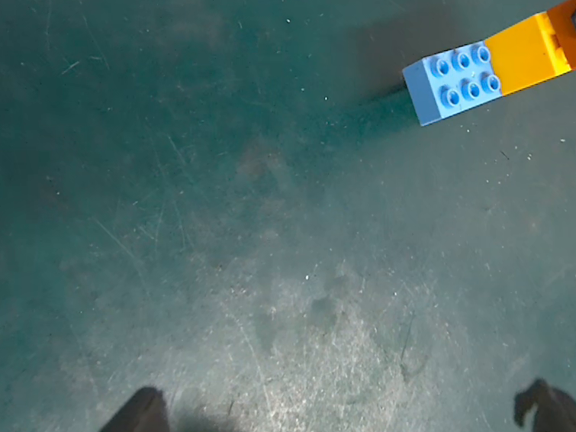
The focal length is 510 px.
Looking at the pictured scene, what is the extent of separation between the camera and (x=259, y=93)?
27.2 cm

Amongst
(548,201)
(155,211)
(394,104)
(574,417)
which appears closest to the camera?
(574,417)

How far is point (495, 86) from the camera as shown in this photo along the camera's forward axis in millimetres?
263

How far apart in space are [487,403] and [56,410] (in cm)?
23.2

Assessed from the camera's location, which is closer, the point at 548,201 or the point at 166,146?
the point at 166,146

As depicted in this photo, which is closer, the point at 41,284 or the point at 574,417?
the point at 574,417

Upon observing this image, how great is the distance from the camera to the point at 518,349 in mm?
330

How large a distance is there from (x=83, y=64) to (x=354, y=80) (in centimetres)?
14.5

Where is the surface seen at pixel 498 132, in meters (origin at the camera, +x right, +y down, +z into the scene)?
(0.149, -0.056, 0.341)

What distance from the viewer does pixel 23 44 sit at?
229mm

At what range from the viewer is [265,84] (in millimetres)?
273

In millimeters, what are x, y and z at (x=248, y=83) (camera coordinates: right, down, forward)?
(-20, -67, 269)

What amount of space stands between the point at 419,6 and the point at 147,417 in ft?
0.991

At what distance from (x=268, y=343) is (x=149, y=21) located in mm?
159

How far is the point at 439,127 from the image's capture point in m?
0.320

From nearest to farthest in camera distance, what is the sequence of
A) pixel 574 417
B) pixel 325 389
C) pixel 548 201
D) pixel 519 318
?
pixel 574 417 → pixel 325 389 → pixel 519 318 → pixel 548 201

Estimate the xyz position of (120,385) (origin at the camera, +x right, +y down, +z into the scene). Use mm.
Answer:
(-68, 63, 237)

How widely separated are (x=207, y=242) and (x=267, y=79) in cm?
8.6

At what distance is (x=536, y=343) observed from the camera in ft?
1.109

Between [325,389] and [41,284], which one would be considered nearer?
[41,284]

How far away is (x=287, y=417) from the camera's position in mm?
265

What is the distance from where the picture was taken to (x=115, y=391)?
0.774 ft

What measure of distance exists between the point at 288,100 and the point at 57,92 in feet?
0.362
